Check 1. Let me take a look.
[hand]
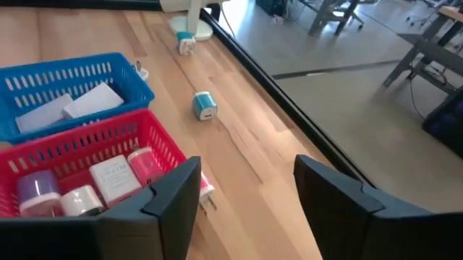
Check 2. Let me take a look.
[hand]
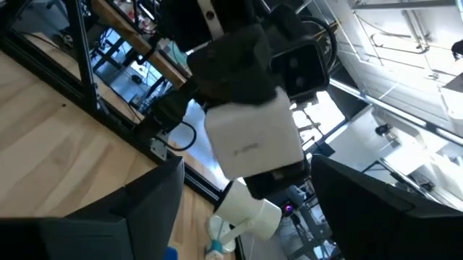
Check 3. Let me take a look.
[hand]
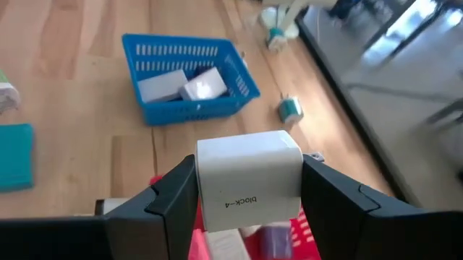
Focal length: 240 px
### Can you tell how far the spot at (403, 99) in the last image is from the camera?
2.462 m

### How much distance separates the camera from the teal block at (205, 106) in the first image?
0.349 m

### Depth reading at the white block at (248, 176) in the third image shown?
0.097 m

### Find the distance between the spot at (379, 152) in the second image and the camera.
4.188 m

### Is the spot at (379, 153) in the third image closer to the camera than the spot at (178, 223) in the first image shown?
No

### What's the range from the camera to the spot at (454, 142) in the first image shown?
2.060 m

